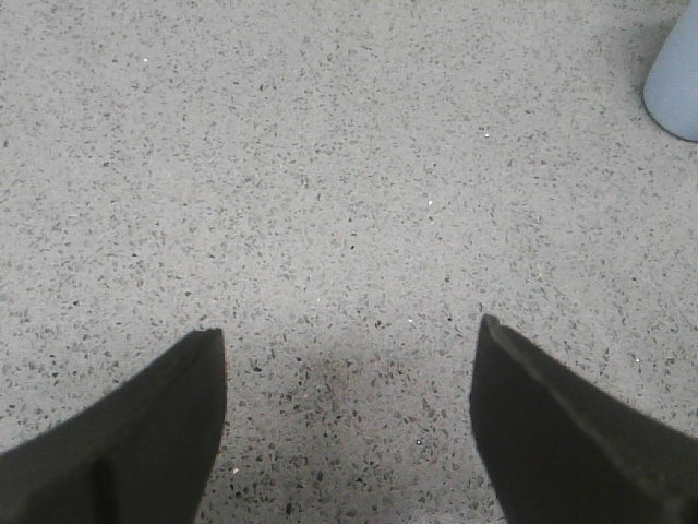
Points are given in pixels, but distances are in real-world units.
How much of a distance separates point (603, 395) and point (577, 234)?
206mm

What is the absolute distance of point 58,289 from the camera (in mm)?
232

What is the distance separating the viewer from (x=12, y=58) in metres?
0.28

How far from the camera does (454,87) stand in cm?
30.5

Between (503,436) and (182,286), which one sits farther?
(182,286)

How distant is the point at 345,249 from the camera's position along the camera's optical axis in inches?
10.05

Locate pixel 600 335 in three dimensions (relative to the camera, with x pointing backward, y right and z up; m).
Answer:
(-0.251, 0.117, -0.046)

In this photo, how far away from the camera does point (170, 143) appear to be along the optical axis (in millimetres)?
269

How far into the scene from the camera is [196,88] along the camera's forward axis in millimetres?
285

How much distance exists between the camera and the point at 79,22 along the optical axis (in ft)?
0.97

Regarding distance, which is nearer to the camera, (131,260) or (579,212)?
(131,260)

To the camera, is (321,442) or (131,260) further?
(131,260)

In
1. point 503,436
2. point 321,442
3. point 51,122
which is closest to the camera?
point 503,436

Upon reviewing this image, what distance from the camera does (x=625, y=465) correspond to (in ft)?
0.22

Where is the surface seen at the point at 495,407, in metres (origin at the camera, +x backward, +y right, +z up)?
(-0.103, 0.028, -0.032)

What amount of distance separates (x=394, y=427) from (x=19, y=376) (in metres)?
0.15

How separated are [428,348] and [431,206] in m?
0.07

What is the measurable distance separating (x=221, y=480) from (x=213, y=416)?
118 millimetres

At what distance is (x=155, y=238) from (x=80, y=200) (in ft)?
0.13

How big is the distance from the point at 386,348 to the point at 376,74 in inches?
6.13

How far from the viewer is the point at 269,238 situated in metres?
0.25

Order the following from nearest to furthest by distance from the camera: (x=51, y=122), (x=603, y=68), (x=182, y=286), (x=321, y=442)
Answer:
(x=321, y=442) < (x=182, y=286) < (x=51, y=122) < (x=603, y=68)

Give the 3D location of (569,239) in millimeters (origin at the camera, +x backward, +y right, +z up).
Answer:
(-271, 111, -1)
